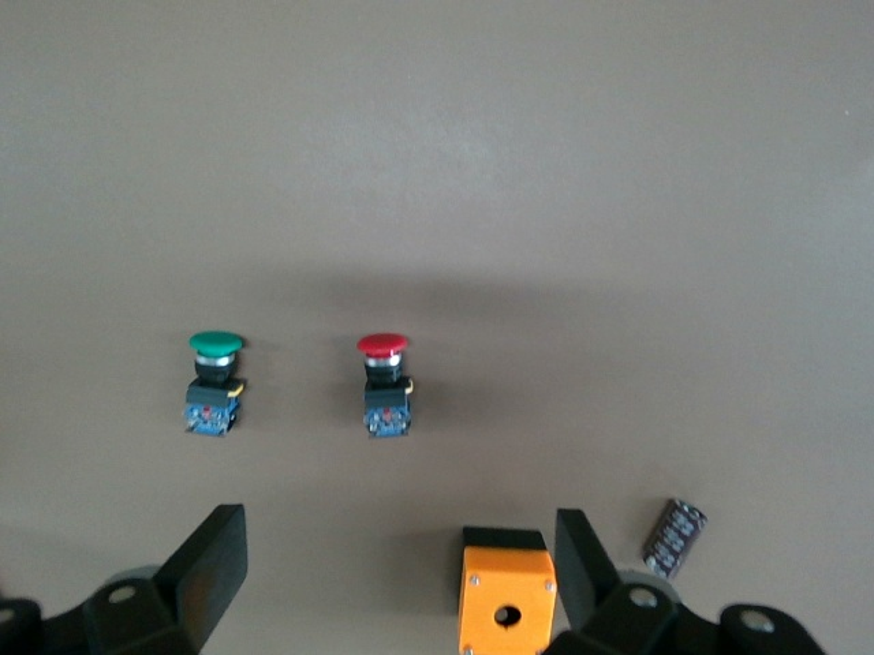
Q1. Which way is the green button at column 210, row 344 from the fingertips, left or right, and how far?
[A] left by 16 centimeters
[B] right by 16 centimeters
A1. [A] left by 16 centimeters

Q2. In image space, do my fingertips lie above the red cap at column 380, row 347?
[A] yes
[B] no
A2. [B] no

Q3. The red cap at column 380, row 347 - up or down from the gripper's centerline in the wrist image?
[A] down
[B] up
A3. [B] up

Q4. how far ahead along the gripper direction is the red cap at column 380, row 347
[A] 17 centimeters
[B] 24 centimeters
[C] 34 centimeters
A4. [B] 24 centimeters

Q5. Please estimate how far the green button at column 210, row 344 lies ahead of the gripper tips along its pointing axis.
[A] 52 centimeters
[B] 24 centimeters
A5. [B] 24 centimeters

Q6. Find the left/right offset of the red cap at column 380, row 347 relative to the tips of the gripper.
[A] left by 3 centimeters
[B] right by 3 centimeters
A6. [A] left by 3 centimeters

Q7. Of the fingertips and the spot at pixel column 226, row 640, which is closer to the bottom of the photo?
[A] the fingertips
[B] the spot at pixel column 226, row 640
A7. [B] the spot at pixel column 226, row 640

